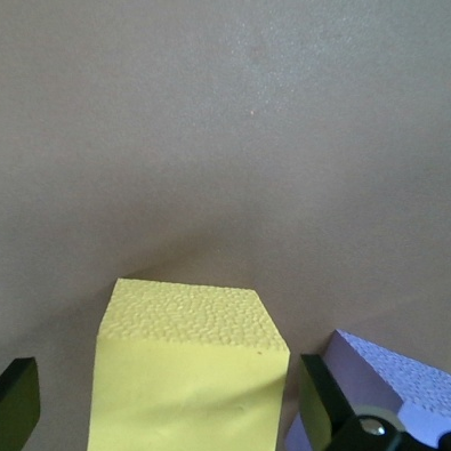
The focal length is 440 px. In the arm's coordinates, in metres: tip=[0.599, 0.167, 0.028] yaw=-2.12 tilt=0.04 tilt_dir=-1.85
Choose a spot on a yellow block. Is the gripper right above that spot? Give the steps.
Yellow block: pixel (191, 363)
Going straight down, the gripper lands at: (168, 363)
Offset right in the picture ≈ 0.008 m
Offset up in the picture ≈ 0.012 m
Picture right, in the arm's axes = (cos(yaw), sin(yaw)) = (cos(-2.12), sin(-2.12)) = (-0.522, -0.853)
Picture up, in the arm's axes = (-sin(yaw), cos(yaw)) = (0.853, -0.522)
Move = offset right × picture right + offset up × picture up = 0.008 × (-0.522, -0.853) + 0.012 × (0.853, -0.522) = (0.006, -0.013) m
Goal = tip + move = (0.599, 0.167) + (0.006, -0.013) = (0.605, 0.154) m
Length of the move = √(0.006² + (-0.013)²) = 0.014 m
Lined up (within 0.02 m)? 0.014 < 0.02, so yes
